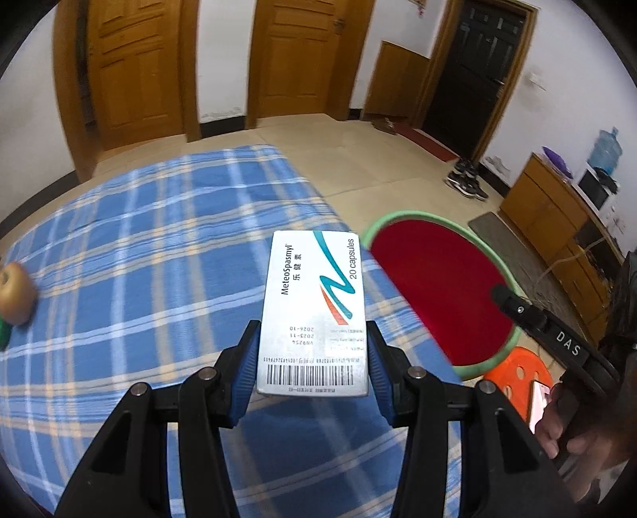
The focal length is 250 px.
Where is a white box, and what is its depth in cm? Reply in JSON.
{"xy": [313, 348], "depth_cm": 10.2}
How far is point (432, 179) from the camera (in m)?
1.57
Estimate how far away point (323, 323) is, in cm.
10.8
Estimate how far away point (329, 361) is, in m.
0.10
